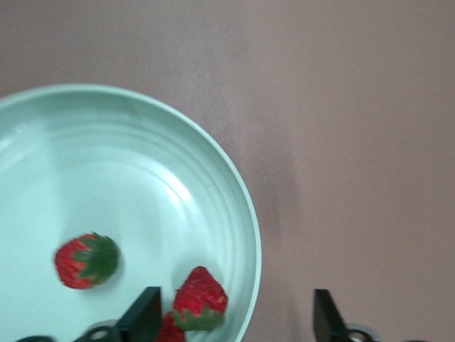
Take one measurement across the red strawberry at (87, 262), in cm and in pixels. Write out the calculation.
True span: about 2.8 cm
Opposite edges: (77, 238), (97, 284)
Apparent span = sqrt((97 - 77)^2 + (284 - 238)^2) = 50 px
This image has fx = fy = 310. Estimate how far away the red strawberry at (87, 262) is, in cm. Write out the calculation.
Depth = focal length * true span / apparent span = 310 * 2.8 / 50 = 17.4 cm
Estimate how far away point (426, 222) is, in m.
0.232
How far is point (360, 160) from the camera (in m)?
0.228
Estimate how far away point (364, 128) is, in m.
0.230
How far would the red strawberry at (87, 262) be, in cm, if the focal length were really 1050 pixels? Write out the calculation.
Depth = focal length * true span / apparent span = 1050 * 2.8 / 50 = 58.8 cm
